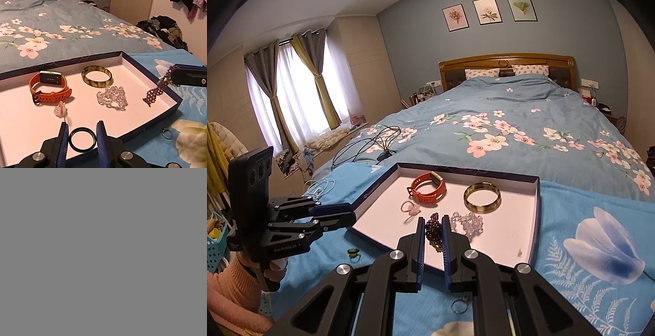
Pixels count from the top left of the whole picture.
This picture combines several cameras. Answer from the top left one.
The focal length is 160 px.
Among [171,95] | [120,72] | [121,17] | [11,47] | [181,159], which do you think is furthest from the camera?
[121,17]

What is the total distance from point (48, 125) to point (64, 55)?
0.34m

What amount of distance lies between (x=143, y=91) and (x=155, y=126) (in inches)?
3.42

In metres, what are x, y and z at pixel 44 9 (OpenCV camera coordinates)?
(-0.454, -0.611, 1.100)

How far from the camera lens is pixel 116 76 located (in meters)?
0.34

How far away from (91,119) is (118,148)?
0.14 metres

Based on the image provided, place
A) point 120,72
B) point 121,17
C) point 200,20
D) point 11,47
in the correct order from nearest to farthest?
point 120,72 < point 11,47 < point 200,20 < point 121,17

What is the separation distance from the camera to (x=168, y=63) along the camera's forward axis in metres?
0.44

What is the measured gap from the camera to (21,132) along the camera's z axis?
18.9 centimetres

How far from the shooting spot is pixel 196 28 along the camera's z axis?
55.90 inches

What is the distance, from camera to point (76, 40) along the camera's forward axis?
633mm

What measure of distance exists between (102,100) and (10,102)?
15.6cm

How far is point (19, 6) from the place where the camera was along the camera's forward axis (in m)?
1.17

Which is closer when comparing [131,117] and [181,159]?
[181,159]

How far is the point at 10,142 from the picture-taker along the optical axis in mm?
172

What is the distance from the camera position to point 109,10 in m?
2.63

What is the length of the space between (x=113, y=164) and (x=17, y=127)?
17.3 cm

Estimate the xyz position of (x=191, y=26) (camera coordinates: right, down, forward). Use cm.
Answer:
(99.8, -62.7, 146.7)

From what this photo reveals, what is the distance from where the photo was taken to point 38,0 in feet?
4.47

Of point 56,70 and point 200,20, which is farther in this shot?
point 200,20

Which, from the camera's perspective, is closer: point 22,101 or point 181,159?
point 181,159

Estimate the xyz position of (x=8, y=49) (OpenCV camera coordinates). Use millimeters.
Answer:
(-306, -115, 438)

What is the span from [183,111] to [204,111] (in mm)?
65
